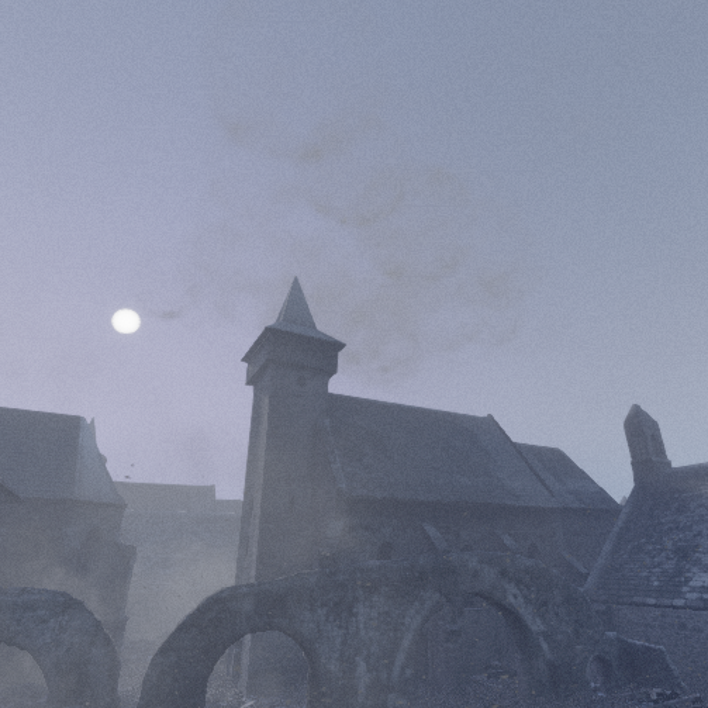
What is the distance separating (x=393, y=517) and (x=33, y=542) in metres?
16.2

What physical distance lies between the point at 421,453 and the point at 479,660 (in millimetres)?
9324

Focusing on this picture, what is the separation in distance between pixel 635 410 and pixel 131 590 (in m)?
36.4

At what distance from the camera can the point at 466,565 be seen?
15.2 meters

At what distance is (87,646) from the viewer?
1181cm

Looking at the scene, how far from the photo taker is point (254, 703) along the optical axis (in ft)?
49.0

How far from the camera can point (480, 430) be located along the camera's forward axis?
28.0 m

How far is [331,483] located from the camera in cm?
1926

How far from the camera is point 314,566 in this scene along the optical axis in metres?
19.2

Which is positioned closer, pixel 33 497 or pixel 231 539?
pixel 33 497

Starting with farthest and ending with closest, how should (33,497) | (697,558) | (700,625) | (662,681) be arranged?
(33,497) → (697,558) → (700,625) → (662,681)

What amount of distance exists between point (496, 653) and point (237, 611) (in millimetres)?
13095

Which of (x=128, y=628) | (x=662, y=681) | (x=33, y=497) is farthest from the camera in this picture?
(x=128, y=628)

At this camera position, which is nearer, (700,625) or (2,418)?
(700,625)

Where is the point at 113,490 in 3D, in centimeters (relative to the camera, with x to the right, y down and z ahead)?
(-1247, 731, 2418)

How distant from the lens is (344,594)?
13.4 m

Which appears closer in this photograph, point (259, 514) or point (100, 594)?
point (259, 514)

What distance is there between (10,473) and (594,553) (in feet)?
98.6

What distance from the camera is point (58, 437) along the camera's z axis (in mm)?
24267

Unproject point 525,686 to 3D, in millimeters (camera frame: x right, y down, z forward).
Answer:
(5899, 11424, 14718)

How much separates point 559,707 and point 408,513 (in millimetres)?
8446

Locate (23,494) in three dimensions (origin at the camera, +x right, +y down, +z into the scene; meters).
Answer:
(-14.66, 6.43, 20.89)

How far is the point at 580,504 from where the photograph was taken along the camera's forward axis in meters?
24.9
